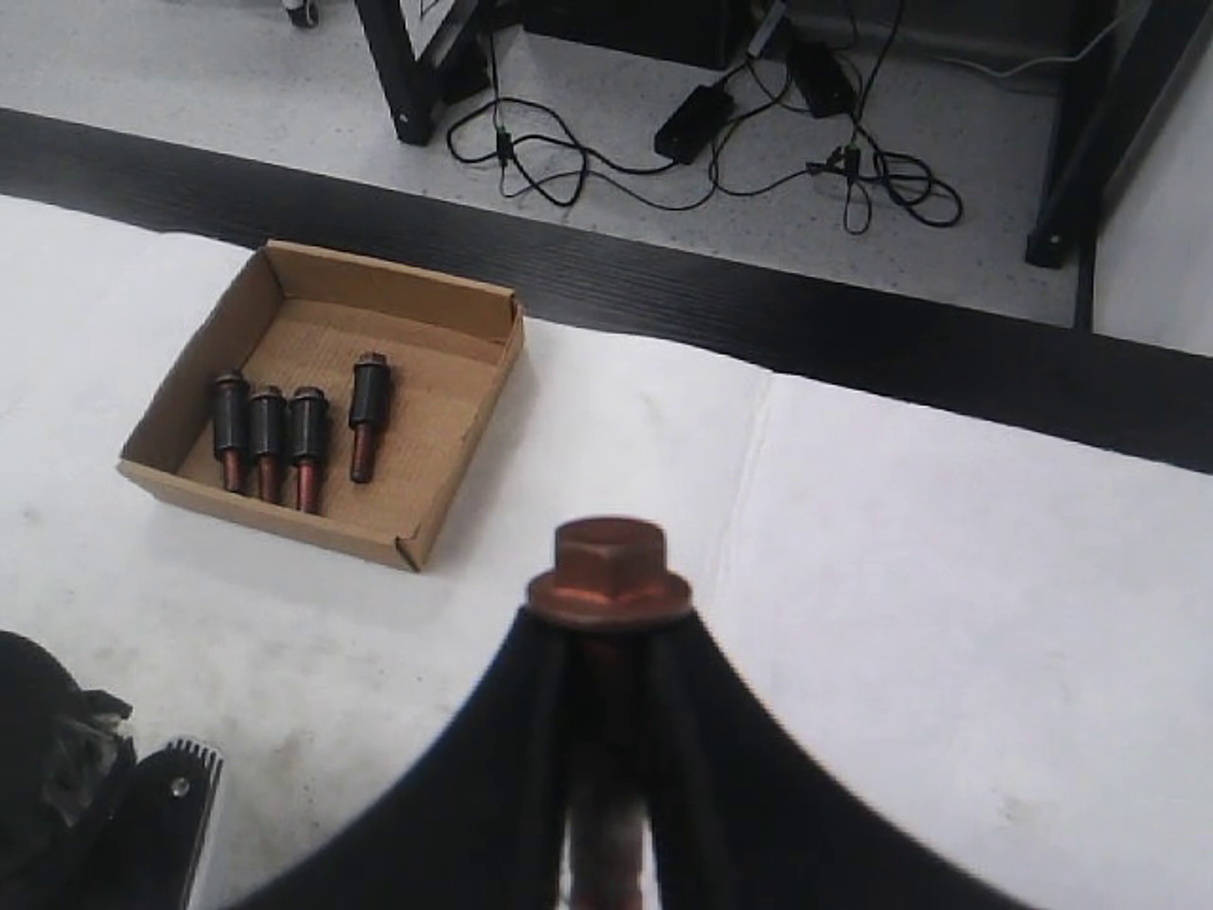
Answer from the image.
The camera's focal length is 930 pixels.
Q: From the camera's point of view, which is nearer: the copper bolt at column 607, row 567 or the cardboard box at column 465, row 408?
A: the copper bolt
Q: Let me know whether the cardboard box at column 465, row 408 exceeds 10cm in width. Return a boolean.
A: true
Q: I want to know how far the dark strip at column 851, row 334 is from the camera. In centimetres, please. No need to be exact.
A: ~53cm
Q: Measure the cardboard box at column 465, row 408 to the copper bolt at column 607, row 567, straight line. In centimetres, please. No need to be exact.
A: ~41cm
